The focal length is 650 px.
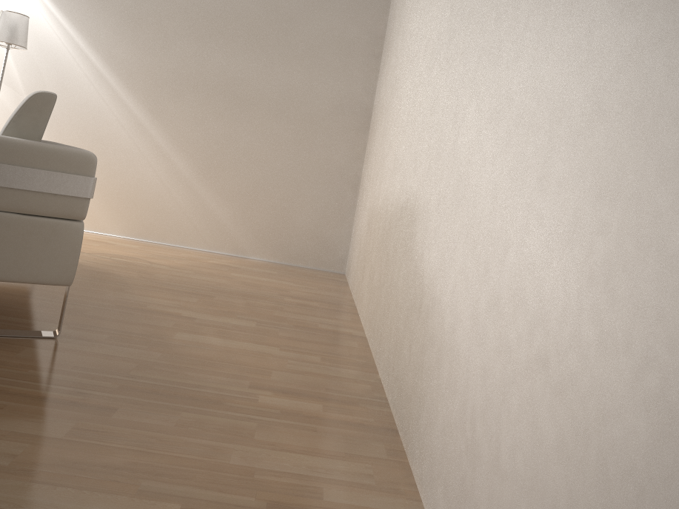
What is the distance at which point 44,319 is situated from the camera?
2244 millimetres

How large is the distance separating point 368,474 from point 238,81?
3.51 meters

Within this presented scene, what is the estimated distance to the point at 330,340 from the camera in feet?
8.63

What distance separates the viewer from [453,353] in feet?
4.31

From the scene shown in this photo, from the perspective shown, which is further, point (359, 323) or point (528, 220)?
point (359, 323)

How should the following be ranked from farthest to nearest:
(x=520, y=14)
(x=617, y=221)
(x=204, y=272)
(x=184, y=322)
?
1. (x=204, y=272)
2. (x=184, y=322)
3. (x=520, y=14)
4. (x=617, y=221)

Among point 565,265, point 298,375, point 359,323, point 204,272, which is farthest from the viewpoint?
point 204,272

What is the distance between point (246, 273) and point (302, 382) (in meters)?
1.96

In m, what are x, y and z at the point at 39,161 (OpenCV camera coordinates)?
(-0.84, -0.26, 1.81)

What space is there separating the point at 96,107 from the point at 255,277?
5.84ft

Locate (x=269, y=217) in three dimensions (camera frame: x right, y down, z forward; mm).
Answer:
(-488, -264, 4584)

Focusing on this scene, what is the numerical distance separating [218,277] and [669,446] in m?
3.19

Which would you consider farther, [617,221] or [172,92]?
[172,92]

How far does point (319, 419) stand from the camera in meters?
1.77

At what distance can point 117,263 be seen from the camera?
3538 millimetres

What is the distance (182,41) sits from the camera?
4.42 metres

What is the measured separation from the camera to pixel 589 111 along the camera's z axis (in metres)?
0.79

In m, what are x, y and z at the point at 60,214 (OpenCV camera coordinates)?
(-0.79, -0.11, 1.87)

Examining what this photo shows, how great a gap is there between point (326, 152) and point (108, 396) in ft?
10.2

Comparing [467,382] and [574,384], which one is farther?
[467,382]

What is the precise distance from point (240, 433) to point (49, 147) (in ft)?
3.12

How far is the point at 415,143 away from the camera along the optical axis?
223cm

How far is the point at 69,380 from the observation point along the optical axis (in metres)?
1.73
